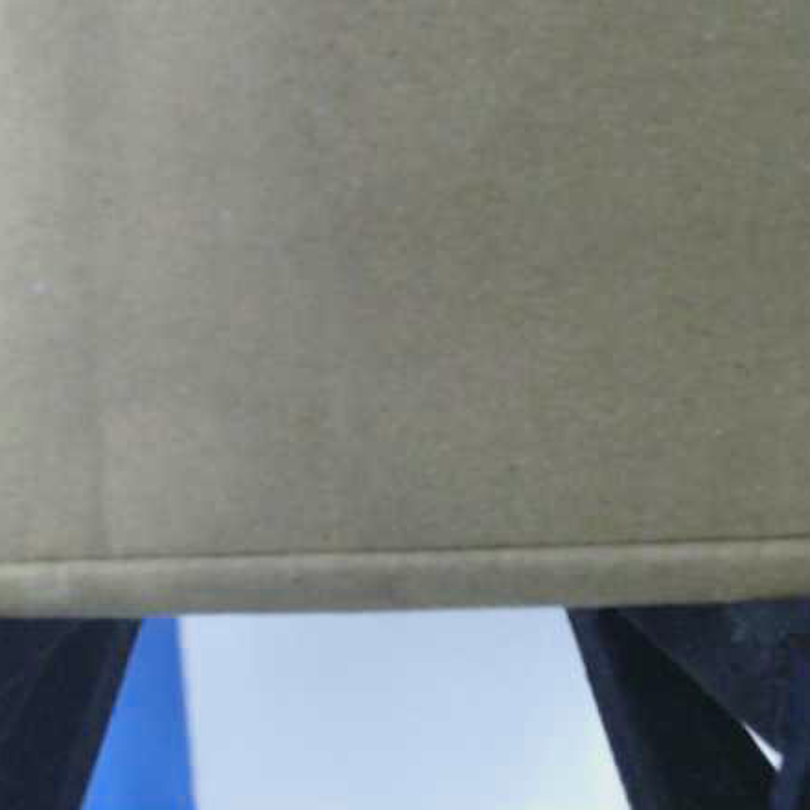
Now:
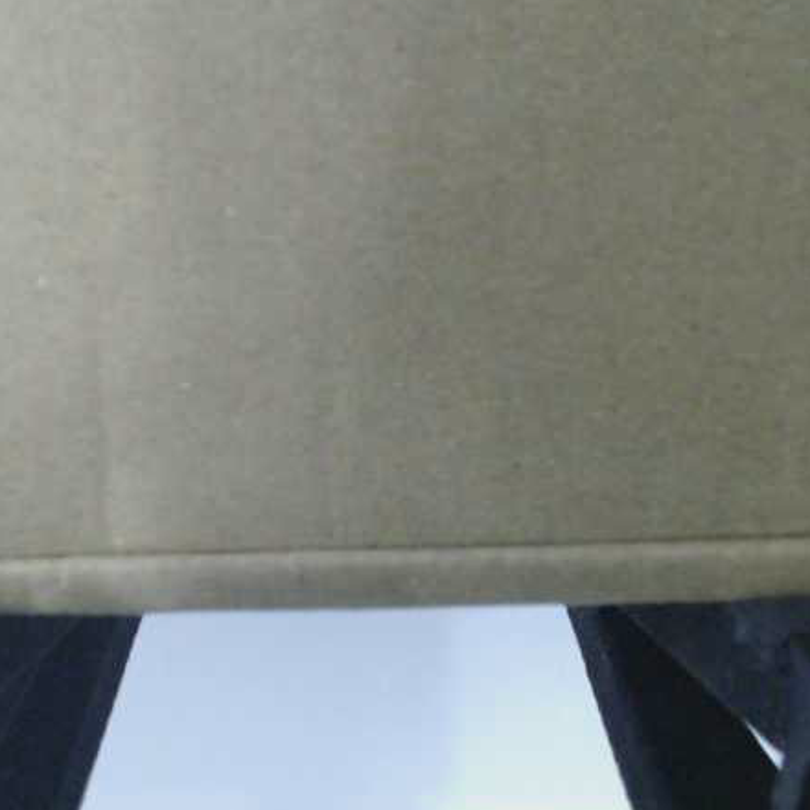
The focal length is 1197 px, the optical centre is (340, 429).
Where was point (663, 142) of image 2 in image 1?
moved
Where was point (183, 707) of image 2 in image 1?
[527, 620]
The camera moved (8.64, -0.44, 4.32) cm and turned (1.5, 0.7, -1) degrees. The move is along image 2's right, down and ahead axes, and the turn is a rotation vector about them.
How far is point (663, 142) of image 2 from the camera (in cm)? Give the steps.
In image 1: it moved, so can't triangulate
Depth by eye ≈ 8.2 cm
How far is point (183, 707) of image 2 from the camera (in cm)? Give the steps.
In image 1: (527, 620)
Lens distortion: small
Corrected for the turn = (527, 620) rotated by (-1.5, -0.7, 1) degrees = (509, 655)
Disparity in x = 509 - 183 = 326 px
Pixels from centre = 509 - 340 = 169 px
Depth = (focal length * move right - pixels from centre * move ahead) / disparity = (1197 * 8.64 - 169 * 4.32) / 326 = (10342.08 - 730.08) / 326 = 9612 / 326 = 29.5 cm
